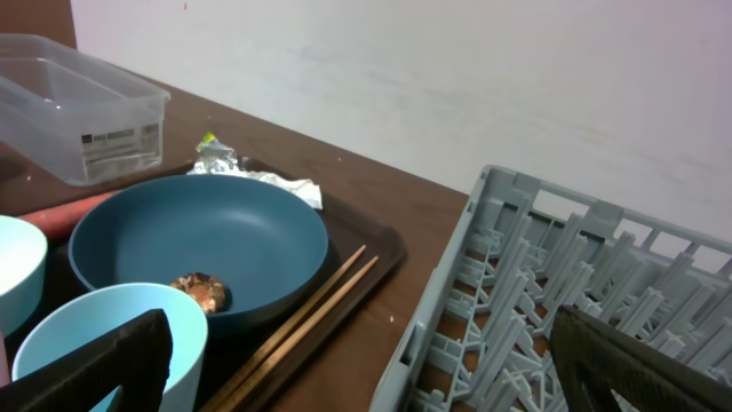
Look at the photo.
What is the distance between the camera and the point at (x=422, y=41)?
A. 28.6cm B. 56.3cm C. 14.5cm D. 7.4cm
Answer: B
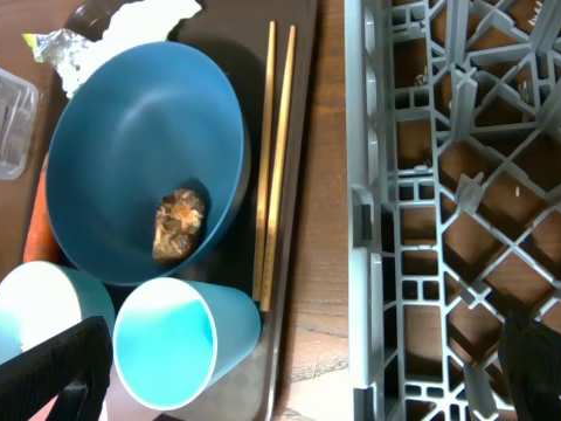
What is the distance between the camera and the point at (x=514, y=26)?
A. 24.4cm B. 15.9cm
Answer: A
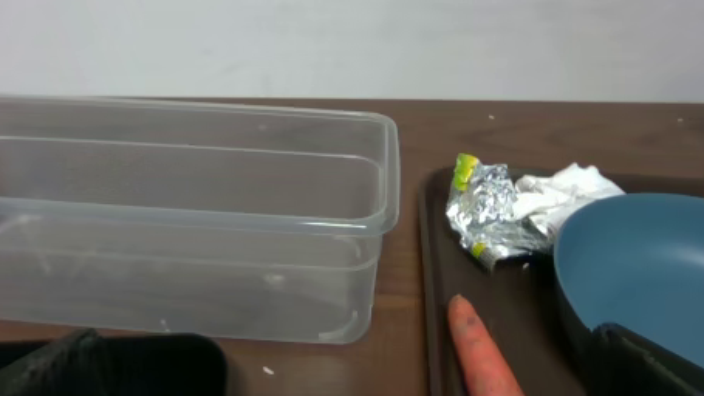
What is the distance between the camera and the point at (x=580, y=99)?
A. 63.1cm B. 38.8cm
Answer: A
